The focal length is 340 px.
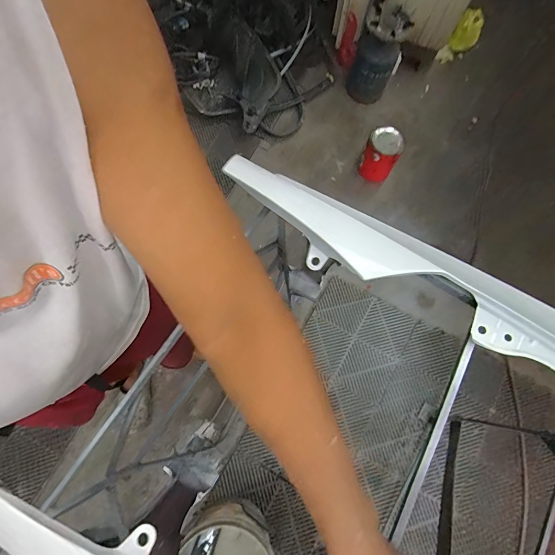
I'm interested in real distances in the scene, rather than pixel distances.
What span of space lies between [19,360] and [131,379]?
965mm

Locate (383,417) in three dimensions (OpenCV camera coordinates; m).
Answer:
(0.410, 0.544, 1.313)

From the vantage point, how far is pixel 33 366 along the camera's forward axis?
320mm

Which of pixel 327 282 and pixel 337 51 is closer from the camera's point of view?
pixel 327 282

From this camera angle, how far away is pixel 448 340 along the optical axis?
1391mm

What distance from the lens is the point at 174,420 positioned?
4.376 feet

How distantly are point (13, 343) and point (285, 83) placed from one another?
5.831ft

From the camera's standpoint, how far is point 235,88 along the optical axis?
64.05 inches

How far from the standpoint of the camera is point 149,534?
32.0cm

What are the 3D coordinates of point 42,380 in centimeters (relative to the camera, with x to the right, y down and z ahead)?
(-23.8, 10.5, 34.2)

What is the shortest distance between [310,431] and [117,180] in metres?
0.23

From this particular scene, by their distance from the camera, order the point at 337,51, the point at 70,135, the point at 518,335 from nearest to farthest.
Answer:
the point at 70,135, the point at 518,335, the point at 337,51

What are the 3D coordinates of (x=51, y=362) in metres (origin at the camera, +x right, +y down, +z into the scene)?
(-0.223, 0.083, 0.332)

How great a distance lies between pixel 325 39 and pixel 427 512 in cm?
220.9

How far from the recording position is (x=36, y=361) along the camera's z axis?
1.045 ft

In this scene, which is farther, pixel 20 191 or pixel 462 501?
pixel 462 501

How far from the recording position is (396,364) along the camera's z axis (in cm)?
136.8

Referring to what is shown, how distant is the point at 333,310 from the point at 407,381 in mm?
398

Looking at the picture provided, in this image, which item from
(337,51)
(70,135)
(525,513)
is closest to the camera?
(70,135)

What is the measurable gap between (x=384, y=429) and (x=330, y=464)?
3.785 ft

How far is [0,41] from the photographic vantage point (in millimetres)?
138

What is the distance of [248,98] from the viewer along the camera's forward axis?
5.378 feet

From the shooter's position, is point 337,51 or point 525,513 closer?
point 525,513
